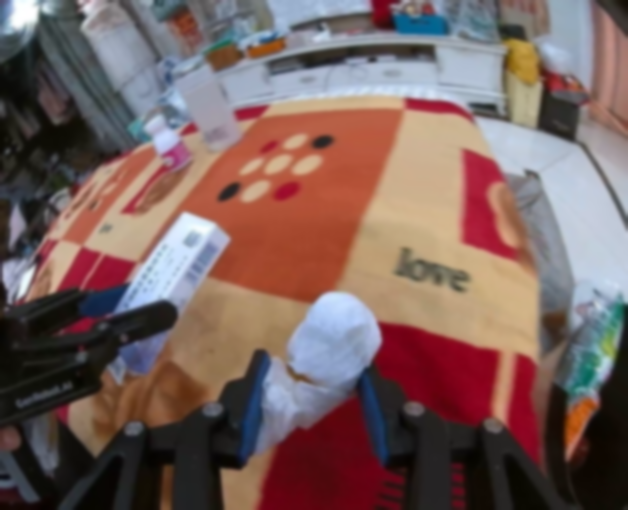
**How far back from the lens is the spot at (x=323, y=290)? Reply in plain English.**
0.198 meters.

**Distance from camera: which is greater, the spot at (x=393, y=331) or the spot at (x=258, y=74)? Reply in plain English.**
The spot at (x=258, y=74) is further.

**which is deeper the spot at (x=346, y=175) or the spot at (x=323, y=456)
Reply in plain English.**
That would be the spot at (x=346, y=175).

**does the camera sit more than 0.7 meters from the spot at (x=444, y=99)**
No.

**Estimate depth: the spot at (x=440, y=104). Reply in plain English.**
It's about 0.346 meters away.

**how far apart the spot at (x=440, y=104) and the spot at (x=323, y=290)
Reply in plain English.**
That's roughly 0.362 meters.

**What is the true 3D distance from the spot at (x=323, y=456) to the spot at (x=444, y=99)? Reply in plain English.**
Best guess: 0.492 meters.

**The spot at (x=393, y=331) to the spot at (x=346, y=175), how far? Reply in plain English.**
Just about 0.172 meters.

